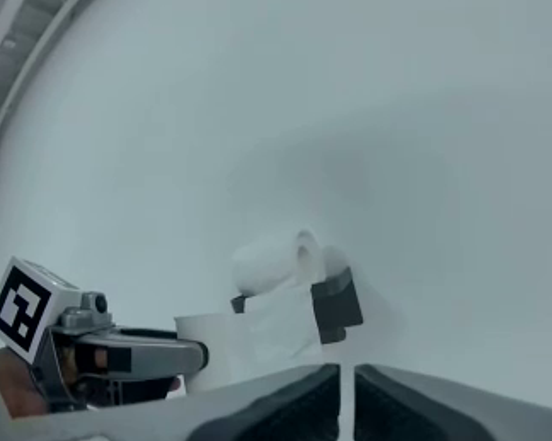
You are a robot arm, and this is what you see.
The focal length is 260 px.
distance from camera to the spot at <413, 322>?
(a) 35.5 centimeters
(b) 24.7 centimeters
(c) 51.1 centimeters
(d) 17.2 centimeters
a

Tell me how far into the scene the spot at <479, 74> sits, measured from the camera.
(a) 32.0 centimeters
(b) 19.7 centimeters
a

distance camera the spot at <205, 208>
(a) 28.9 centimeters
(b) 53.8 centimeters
b

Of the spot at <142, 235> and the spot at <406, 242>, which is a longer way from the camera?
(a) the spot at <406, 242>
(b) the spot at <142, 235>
b

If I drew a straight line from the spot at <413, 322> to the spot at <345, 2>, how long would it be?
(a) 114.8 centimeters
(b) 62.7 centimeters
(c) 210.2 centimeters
b

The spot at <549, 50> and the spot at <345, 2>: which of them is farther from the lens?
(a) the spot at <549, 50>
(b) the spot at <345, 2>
b

